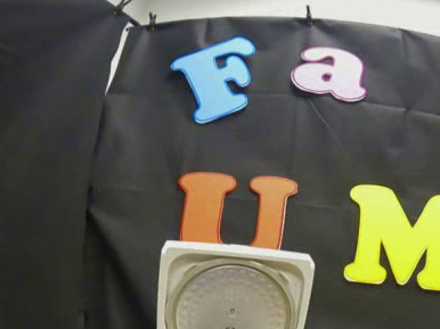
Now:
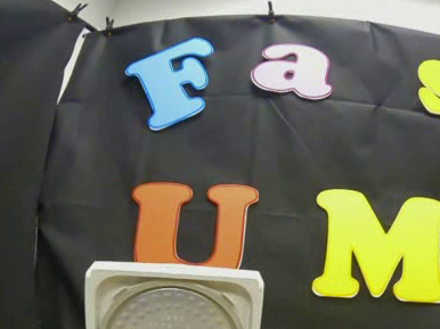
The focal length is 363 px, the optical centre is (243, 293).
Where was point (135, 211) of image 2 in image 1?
[181, 197]
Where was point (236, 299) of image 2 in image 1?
[290, 277]
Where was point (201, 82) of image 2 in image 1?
[244, 80]
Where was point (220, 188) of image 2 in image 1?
[262, 179]
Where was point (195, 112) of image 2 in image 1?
[238, 107]
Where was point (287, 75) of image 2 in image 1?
[325, 77]
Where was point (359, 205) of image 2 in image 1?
[388, 200]
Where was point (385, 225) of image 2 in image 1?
[412, 220]
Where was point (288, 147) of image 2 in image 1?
[325, 144]
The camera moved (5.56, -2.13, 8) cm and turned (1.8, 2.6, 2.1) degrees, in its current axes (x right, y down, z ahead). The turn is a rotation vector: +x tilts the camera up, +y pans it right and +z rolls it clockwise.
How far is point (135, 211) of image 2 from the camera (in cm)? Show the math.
Same point in image 1: (181, 197)
Lens distortion: too large to triangulate
Depth by eye: about 93.6 cm
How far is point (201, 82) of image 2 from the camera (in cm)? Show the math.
Same point in image 1: (244, 80)
Lens distortion: too large to triangulate
Depth by eye: about 91.6 cm
